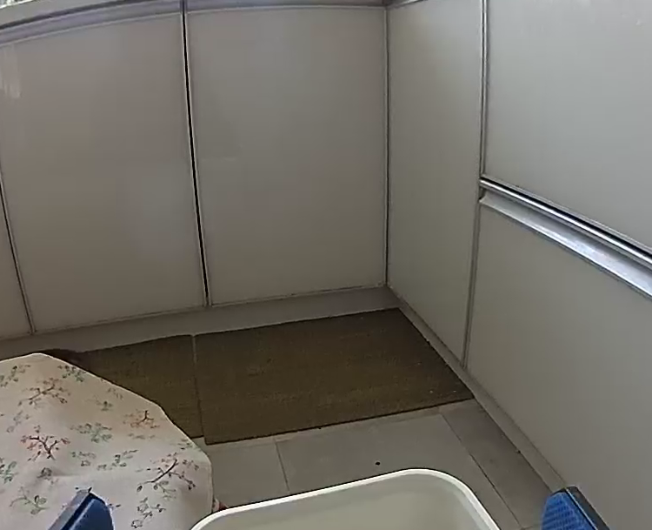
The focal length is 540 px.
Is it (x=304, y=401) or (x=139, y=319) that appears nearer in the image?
(x=304, y=401)

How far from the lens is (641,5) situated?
1.335ft

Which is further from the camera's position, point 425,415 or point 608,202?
point 425,415

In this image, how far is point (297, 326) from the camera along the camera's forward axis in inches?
47.87

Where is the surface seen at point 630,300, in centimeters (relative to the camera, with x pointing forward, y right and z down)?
(47.9, 30.7, 2.6)

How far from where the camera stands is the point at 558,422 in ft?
2.006

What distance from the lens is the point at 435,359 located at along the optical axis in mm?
1066

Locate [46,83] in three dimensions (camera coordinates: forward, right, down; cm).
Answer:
(89.6, -53.1, -37.0)

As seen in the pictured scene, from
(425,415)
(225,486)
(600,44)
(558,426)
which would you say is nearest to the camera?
(600,44)

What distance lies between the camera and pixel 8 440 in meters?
0.439

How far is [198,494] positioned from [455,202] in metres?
0.611

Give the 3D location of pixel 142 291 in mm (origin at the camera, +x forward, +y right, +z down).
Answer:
(1092, -390, 48)

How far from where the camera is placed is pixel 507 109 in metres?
0.673

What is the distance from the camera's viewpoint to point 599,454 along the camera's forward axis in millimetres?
529

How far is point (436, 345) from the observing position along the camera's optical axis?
1.090 meters

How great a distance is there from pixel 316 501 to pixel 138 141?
824 millimetres

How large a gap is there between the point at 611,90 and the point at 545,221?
19.6cm

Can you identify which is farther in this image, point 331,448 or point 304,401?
point 304,401

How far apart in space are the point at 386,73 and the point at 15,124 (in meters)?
0.749

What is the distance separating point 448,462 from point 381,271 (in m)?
0.528

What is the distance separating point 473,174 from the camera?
78.5 centimetres

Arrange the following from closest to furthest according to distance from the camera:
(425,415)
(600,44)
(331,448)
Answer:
(600,44) → (331,448) → (425,415)

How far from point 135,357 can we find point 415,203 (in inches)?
26.46
